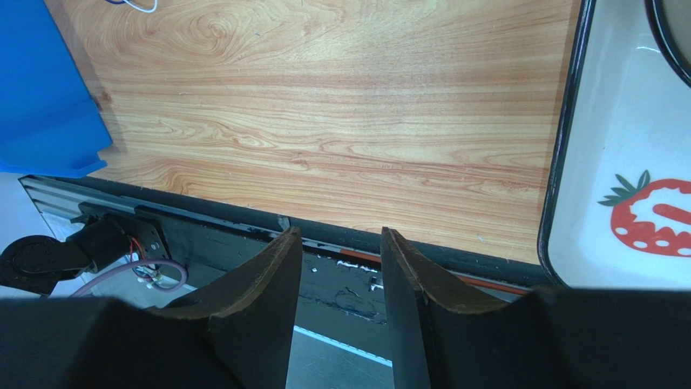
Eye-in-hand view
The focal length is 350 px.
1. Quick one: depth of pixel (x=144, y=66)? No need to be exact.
I'd estimate 33 centimetres.
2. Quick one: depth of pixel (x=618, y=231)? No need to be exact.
I'd estimate 20 centimetres.
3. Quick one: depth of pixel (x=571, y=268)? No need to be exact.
I'd estimate 21 centimetres.
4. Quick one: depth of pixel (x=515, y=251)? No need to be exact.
I'd estimate 24 centimetres.
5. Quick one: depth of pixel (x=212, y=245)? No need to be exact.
I'd estimate 42 centimetres.
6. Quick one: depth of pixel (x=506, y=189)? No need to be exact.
I'd estimate 22 centimetres.
